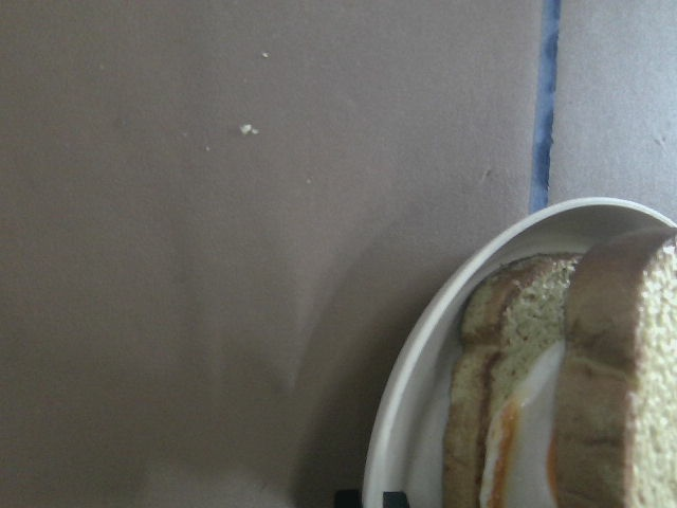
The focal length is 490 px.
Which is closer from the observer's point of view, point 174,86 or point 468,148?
point 174,86

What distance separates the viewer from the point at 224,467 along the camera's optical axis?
0.150 m

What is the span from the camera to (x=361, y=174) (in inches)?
6.65

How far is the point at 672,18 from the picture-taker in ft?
0.794

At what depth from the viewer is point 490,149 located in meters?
0.193

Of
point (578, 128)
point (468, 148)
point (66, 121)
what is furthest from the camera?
point (578, 128)

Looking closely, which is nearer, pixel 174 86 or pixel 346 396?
pixel 174 86

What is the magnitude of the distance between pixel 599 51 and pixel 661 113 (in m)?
0.051

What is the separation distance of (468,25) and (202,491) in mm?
187

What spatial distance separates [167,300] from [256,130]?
0.190 ft

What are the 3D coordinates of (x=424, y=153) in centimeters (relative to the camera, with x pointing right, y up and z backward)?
(3.1, 3.8, -18.0)

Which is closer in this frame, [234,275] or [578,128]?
[234,275]

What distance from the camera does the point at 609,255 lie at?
0.141 metres

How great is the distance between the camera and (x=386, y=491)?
15.4cm

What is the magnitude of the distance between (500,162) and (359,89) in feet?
0.218

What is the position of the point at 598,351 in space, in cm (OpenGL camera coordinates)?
(7.0, -2.6, -13.2)

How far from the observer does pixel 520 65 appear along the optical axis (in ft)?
0.654

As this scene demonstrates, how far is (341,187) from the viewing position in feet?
0.543

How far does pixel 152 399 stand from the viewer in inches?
5.56

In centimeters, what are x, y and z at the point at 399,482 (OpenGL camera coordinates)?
(2.0, -7.3, -16.1)

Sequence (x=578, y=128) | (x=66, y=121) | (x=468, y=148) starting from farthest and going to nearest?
1. (x=578, y=128)
2. (x=468, y=148)
3. (x=66, y=121)

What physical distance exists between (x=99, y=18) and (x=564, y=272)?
162 millimetres

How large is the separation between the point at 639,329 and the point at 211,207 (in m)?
0.123
